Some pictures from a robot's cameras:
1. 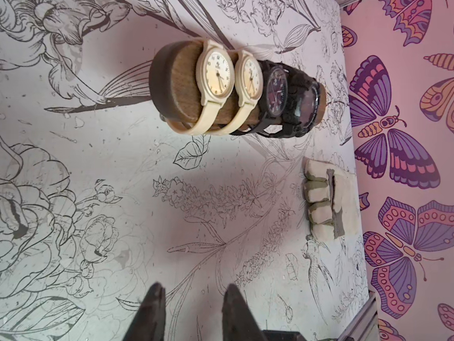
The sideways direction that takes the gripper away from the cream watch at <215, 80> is left.
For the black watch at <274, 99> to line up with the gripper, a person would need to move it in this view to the left.
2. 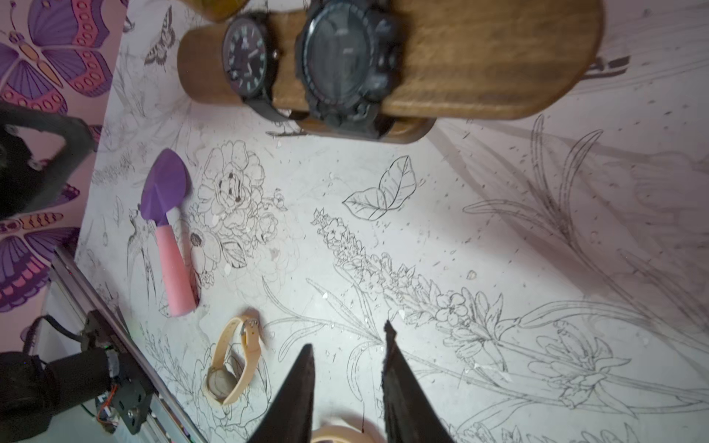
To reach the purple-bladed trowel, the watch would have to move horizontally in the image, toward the left.
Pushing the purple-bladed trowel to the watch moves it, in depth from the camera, closer
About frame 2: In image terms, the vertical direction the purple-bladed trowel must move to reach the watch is up.
